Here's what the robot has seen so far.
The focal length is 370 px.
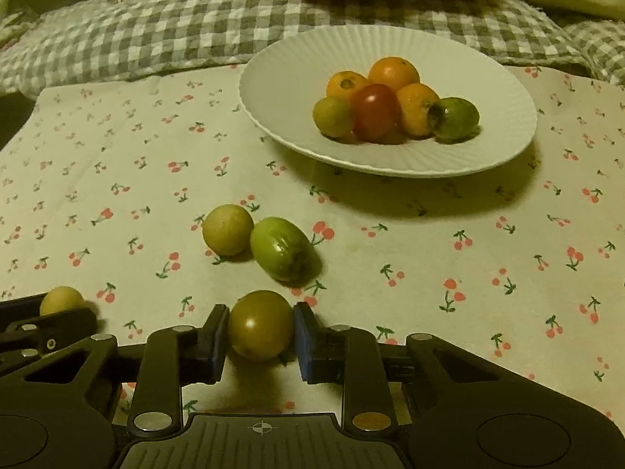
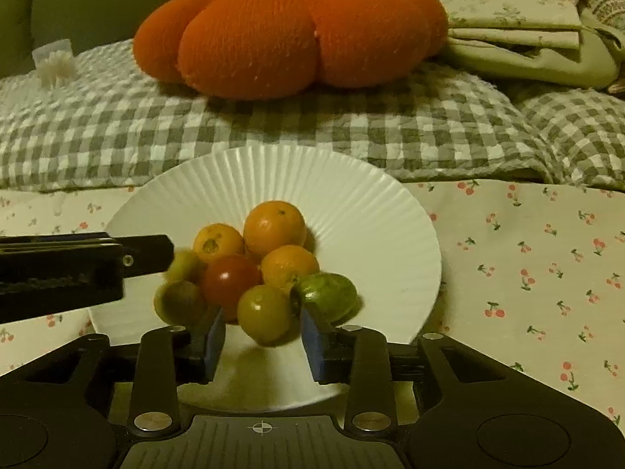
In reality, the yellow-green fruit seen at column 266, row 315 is 0.03 metres wide.
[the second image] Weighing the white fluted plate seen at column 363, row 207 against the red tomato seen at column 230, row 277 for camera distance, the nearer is the red tomato.
